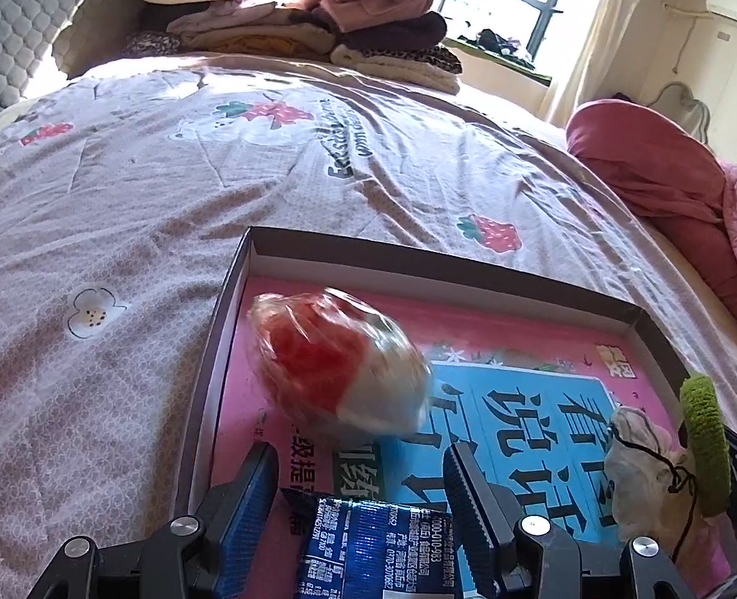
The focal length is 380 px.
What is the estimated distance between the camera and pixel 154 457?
118 millimetres

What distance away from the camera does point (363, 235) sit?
273 millimetres

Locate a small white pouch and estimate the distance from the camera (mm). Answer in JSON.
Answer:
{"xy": [644, 473], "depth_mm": 130}

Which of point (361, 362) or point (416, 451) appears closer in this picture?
point (361, 362)

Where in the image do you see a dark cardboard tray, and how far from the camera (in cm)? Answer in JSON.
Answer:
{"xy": [432, 261], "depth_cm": 22.4}

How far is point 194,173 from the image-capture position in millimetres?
272

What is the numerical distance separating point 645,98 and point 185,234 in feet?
11.832

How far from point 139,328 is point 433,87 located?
108.0cm

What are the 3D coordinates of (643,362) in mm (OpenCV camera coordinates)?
(217, 42, 244)

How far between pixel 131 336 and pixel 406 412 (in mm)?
127

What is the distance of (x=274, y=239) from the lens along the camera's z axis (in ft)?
0.660

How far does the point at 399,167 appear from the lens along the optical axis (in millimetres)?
378

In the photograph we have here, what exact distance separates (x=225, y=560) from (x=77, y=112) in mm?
527

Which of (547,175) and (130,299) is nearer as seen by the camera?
(130,299)

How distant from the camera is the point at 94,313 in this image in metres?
0.153

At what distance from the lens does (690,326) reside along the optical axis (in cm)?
34.8

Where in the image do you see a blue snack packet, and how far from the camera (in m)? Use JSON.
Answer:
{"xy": [376, 585], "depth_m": 0.083}

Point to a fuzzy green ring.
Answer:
(703,448)

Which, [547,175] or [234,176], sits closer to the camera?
[234,176]

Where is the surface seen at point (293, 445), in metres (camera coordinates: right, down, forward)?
(-0.029, 0.056, 0.140)

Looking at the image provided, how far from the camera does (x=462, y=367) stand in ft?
0.637
